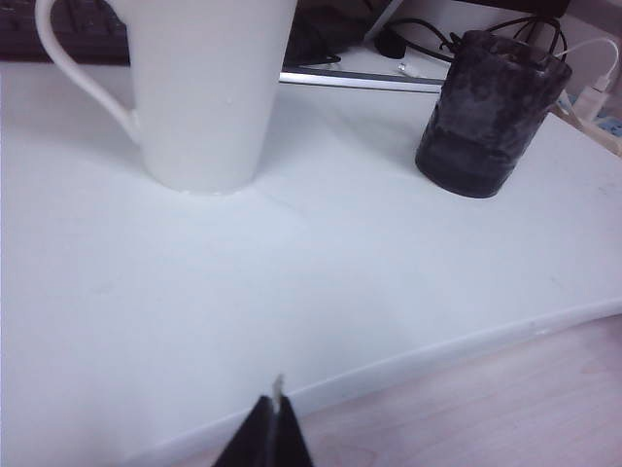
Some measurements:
### Could you figure out which of the white cup at (x=209, y=88) and the black cup at (x=491, y=111) is farther away?
the black cup

### From this photo, how wide is the black cup at (x=491, y=111)?
about 0.069 m

